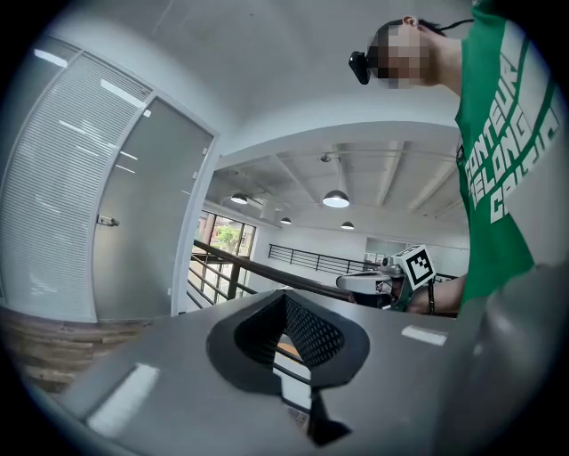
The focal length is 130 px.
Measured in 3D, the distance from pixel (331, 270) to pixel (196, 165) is 19.6 feet.
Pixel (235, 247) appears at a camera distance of 18.9 feet.
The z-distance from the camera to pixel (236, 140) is 5.0 feet.
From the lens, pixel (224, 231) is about 17.2 feet away.
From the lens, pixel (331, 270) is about 18.4 feet away.
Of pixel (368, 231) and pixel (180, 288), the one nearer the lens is pixel (180, 288).
